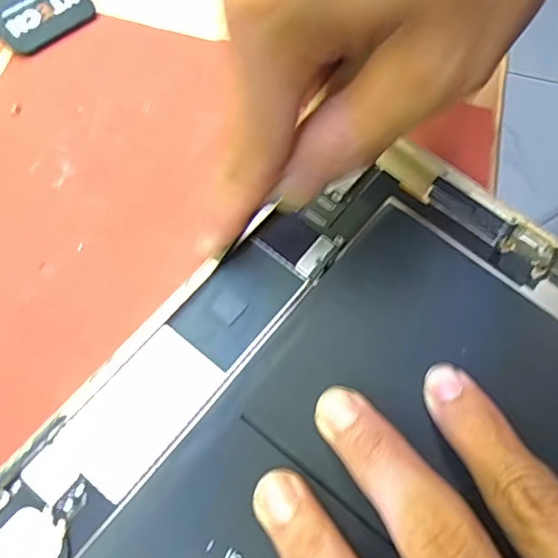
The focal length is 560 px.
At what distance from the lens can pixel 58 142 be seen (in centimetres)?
20.8

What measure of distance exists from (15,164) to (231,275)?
0.296ft

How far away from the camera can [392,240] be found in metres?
0.20

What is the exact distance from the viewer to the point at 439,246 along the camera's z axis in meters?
0.20

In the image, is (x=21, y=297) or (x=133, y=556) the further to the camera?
(x=21, y=297)

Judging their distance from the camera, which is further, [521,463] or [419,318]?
[419,318]

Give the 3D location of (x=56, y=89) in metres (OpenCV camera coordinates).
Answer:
(-0.086, -0.074, 0.216)

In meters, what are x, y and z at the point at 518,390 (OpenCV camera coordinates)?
(0.077, 0.036, 0.177)

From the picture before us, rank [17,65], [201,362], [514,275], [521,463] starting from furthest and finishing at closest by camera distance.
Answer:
[17,65] > [514,275] > [201,362] > [521,463]

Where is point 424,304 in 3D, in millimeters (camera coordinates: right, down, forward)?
(50, 9, 190)

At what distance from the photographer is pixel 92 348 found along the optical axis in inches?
6.86

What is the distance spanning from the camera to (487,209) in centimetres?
20.4

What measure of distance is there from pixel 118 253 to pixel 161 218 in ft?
0.06

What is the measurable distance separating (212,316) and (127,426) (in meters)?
0.04

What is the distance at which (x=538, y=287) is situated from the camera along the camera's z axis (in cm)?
19.6

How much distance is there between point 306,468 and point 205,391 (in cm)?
3.8

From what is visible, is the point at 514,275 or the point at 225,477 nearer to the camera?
the point at 225,477

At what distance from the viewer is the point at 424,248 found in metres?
0.20

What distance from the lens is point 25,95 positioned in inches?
8.46

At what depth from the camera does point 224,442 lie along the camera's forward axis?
16.7 cm

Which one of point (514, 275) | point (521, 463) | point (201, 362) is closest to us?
point (521, 463)

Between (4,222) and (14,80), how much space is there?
6.3 centimetres

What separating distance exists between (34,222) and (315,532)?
136 millimetres
